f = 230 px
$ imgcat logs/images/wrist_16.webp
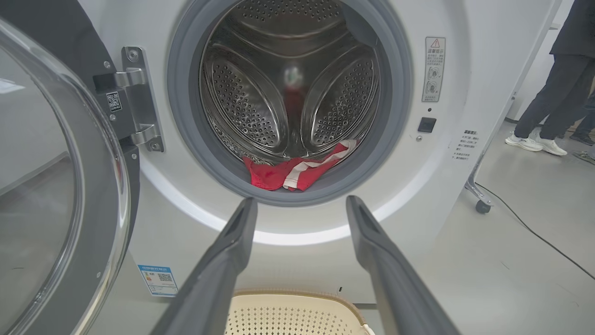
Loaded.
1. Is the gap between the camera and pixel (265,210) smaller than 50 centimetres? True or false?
True
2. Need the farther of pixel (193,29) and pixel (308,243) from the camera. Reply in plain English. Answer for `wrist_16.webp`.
Between pixel (193,29) and pixel (308,243), the one lying at greater depth is pixel (308,243).
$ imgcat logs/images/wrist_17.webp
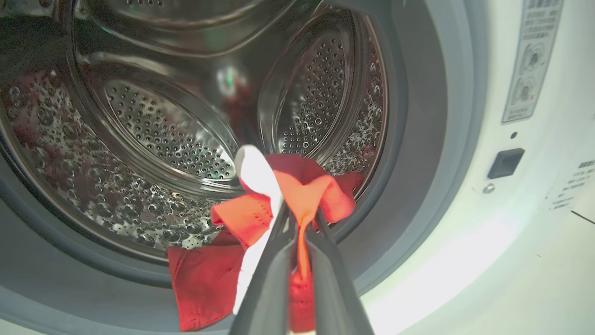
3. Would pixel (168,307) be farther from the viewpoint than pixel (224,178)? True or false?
False
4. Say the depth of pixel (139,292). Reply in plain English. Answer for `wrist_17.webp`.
In camera coordinates, pixel (139,292) has a depth of 19.5 centimetres.
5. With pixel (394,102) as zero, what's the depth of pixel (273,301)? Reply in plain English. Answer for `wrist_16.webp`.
Compared with pixel (394,102), pixel (273,301) is farther from the lens by 13.9 centimetres.
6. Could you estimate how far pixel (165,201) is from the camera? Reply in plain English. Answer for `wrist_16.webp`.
The estimated depth of pixel (165,201) from the camera is 32.8 centimetres.
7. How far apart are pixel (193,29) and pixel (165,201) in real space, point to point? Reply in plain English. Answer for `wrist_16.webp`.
From pixel (193,29) to pixel (165,201) it is 23.3 centimetres.
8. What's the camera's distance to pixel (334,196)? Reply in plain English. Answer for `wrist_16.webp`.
Relative to the camera, pixel (334,196) sits at a depth of 34.1 centimetres.
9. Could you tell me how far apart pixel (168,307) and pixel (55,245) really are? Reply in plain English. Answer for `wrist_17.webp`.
As the crow flies, pixel (168,307) to pixel (55,245) is 10.3 centimetres.
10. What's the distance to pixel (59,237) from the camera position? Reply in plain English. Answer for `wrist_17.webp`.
Along the camera's viewing axis, pixel (59,237) is 17.7 centimetres out.
